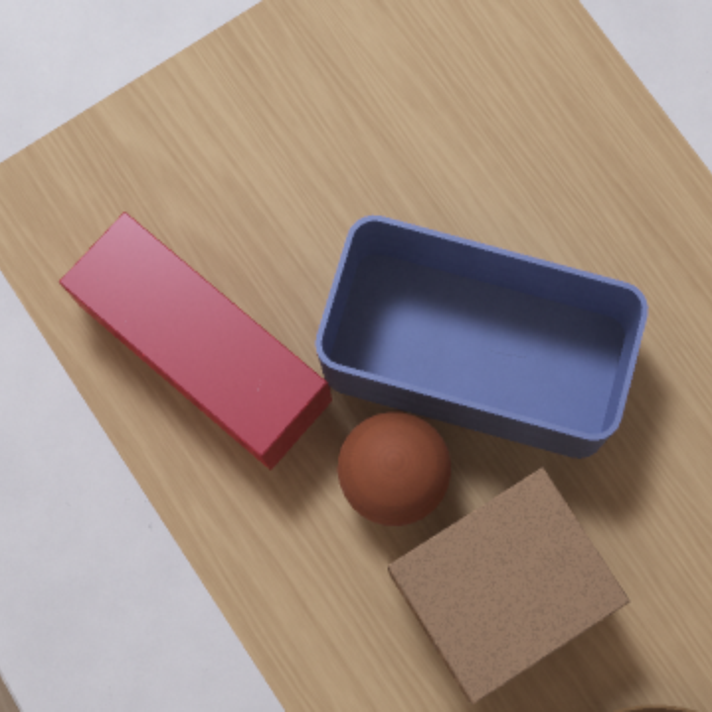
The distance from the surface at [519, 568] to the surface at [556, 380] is 12.1cm.
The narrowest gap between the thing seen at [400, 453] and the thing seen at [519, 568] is 1.3cm.
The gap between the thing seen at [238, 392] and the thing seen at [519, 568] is 8.1cm.
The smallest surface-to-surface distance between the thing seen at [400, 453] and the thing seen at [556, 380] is 0.6cm.
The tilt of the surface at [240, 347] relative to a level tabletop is 0 deg.
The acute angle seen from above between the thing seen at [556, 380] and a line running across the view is 16 deg.
